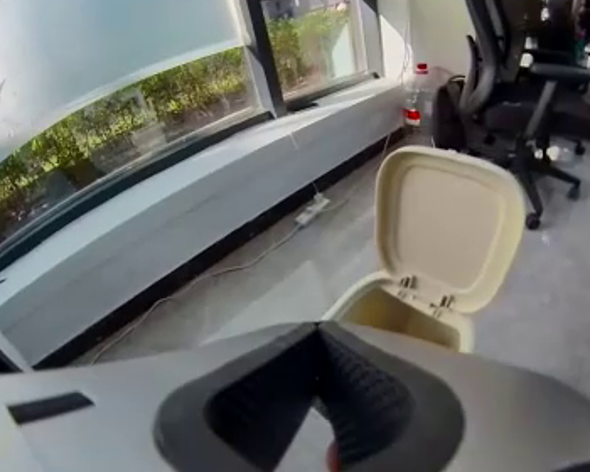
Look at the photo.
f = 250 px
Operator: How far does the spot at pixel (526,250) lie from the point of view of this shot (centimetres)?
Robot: 72.7 cm
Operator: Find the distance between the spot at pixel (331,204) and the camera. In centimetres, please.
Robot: 120.3 cm
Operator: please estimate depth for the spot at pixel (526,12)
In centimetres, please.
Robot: 62.2 cm
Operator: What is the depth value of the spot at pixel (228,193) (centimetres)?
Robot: 99.2 cm
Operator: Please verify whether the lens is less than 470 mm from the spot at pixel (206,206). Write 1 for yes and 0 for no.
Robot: 0
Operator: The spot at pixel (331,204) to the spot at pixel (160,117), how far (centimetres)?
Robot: 90.3 cm
